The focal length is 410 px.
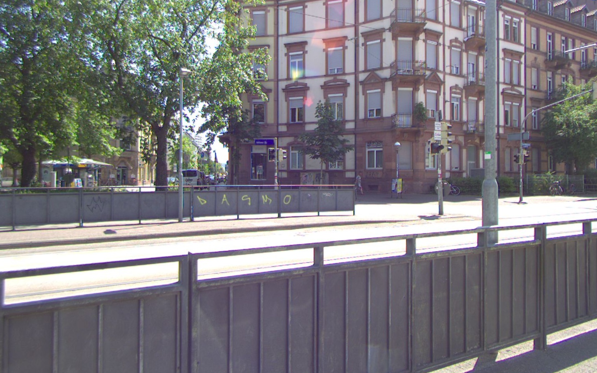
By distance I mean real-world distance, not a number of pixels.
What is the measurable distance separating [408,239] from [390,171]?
21.8m

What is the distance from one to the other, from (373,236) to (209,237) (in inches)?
149

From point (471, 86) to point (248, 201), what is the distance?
26.1 meters

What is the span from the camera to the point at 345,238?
936cm

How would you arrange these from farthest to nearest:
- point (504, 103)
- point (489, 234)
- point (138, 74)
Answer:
point (504, 103) > point (138, 74) > point (489, 234)

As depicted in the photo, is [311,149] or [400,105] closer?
[311,149]

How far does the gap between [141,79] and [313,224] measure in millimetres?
11333

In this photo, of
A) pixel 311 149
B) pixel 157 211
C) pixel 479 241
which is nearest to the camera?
pixel 479 241

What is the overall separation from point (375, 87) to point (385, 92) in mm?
962

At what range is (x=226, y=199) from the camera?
12.2m

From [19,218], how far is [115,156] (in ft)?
189

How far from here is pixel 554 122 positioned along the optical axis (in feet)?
118

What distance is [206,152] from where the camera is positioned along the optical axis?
31789mm

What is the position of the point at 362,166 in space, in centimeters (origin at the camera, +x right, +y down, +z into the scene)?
(486, -149, 3150)

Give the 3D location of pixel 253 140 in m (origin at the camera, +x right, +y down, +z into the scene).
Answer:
(-3.75, -3.67, 33.80)

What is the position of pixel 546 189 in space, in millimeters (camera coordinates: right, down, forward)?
(18605, 201, 31445)

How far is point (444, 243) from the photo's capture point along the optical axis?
888 cm

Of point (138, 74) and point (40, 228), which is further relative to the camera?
point (138, 74)

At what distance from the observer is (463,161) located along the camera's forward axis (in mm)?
33462

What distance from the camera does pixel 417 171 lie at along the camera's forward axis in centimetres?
3060

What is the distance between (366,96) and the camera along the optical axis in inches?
1230

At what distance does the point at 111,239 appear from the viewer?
8.69m

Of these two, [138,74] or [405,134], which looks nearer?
[138,74]
